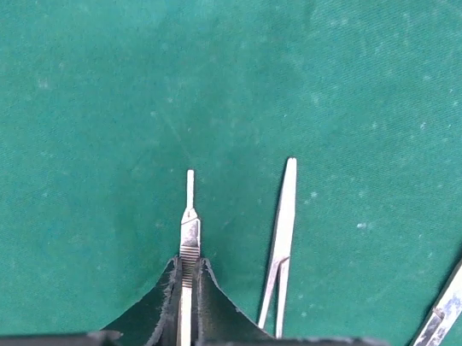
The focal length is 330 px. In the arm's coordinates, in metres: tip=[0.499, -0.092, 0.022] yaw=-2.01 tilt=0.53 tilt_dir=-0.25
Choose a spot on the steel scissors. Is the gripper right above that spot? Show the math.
Steel scissors: at (459, 288)
Going straight down, the gripper lands at: (192, 262)
Offset right in the picture ≈ 0.116 m
Offset up in the picture ≈ -0.006 m
Picture right, in the arm's axes = (cos(yaw), sin(yaw)) = (cos(-2.01), sin(-2.01)) = (-0.425, -0.905)
Picture up, in the arm's axes = (-sin(yaw), cos(yaw)) = (0.905, -0.425)
Move = offset right × picture right + offset up × picture up = 0.116 × (-0.425, -0.905) + (-0.006) × (0.905, -0.425) = (-0.055, -0.102) m
Target = tip + move = (0.499, -0.092) + (-0.055, -0.102) = (0.444, -0.194) m
Distance to move = √((-0.055)² + (-0.102)²) = 0.116 m
Lined up (within 0.02 m)? 0.116 ≥ 0.02, so no
